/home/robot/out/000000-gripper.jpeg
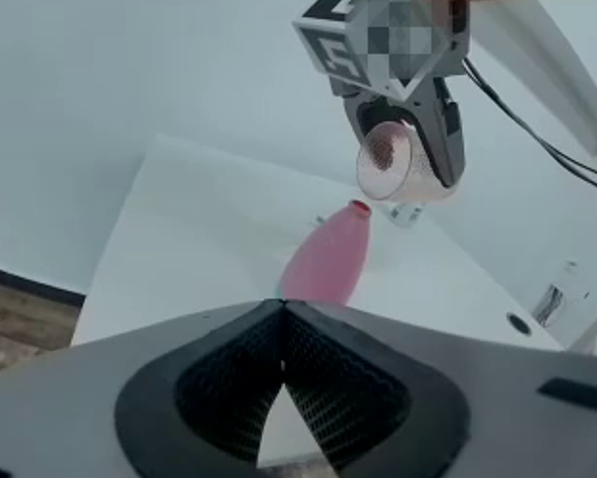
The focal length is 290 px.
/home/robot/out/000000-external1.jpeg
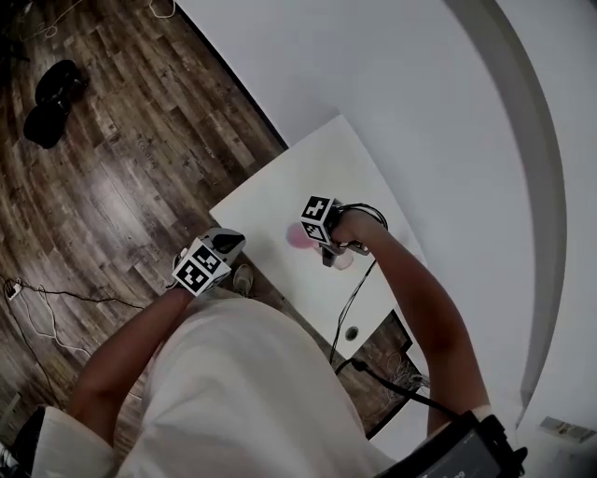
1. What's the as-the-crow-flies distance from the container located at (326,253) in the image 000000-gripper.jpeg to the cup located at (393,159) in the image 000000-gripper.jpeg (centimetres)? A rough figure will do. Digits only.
12
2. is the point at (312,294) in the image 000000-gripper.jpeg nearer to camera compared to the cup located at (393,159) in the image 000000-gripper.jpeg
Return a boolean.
False
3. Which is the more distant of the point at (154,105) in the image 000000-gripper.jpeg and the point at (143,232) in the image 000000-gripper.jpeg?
point at (154,105) in the image 000000-gripper.jpeg
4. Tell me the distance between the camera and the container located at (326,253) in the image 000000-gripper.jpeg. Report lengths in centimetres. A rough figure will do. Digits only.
31
